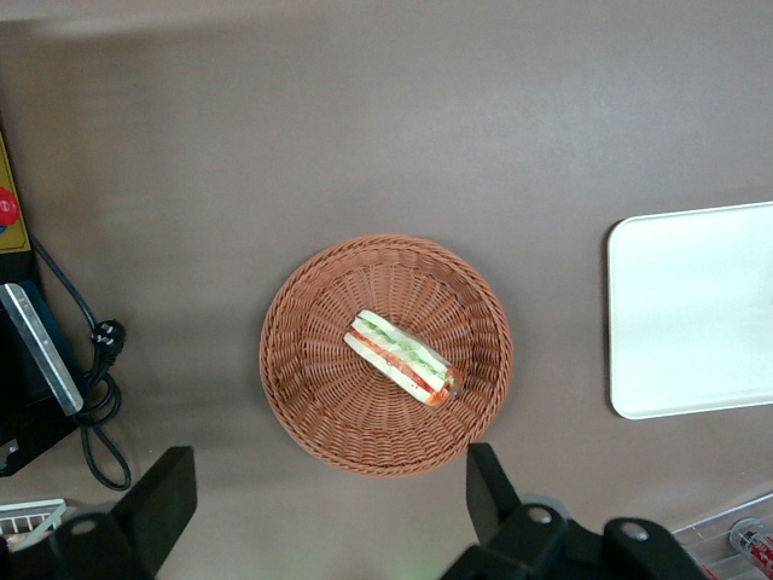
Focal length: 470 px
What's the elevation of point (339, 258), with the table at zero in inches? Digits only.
2
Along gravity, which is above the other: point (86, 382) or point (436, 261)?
point (436, 261)
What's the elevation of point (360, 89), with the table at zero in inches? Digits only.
0
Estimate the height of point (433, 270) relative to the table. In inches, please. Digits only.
1
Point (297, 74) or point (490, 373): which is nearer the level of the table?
point (297, 74)
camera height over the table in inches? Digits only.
23
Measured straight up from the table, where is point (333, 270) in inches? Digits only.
1
